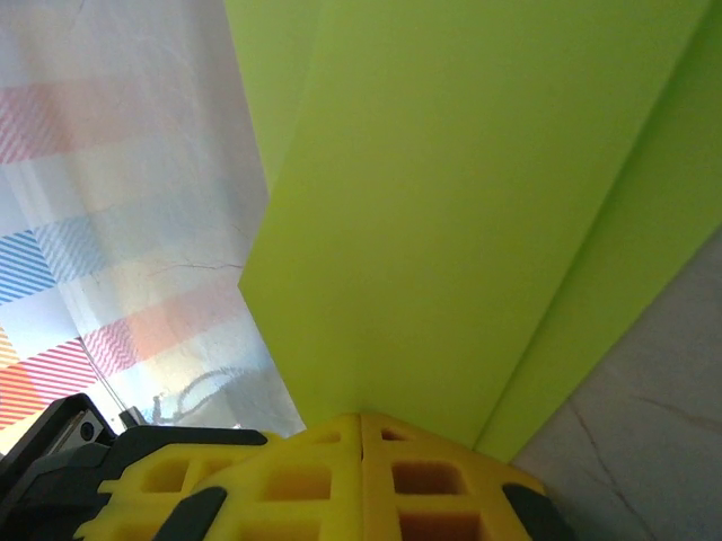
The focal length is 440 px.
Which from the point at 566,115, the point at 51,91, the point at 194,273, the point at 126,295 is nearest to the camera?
the point at 566,115

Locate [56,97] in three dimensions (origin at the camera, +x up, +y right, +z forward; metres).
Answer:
(0.076, -0.130, 0.191)

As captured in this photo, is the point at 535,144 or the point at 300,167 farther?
the point at 300,167

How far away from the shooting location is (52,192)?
0.992 feet

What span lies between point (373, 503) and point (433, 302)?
2.9 cm

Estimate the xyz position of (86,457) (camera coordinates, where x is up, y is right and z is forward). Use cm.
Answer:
(-4.8, -6.9, 11.2)

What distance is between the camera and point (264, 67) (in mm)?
74

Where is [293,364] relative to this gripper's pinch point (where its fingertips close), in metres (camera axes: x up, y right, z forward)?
(0.014, -0.015, 0.006)

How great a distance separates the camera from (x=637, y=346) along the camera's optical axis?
4.6 centimetres

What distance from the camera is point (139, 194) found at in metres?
0.15

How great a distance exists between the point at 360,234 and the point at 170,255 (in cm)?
10.6

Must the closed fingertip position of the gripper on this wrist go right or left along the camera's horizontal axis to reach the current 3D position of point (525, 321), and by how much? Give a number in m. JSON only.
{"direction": "right", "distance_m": 0.019}

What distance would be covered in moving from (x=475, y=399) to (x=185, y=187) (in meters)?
0.09

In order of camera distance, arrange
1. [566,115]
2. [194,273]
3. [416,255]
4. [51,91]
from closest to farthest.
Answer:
1. [566,115]
2. [416,255]
3. [194,273]
4. [51,91]

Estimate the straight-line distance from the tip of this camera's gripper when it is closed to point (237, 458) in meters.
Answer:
0.04

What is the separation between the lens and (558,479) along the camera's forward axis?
6.1cm

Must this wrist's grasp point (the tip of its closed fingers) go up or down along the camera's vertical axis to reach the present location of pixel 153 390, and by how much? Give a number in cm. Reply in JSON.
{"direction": "down", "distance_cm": 4.7}

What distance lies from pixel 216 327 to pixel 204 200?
0.167 ft

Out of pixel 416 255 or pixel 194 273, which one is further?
pixel 194 273

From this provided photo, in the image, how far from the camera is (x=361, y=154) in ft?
0.21

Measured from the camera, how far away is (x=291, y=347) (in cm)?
9.6

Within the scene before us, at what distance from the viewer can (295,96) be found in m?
0.07

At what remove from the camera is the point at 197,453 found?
0.371ft

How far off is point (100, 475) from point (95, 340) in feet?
1.41

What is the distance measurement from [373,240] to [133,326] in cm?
24.1

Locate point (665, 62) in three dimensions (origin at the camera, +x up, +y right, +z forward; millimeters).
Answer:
(17, 25, 36)

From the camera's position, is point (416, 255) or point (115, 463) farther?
point (115, 463)
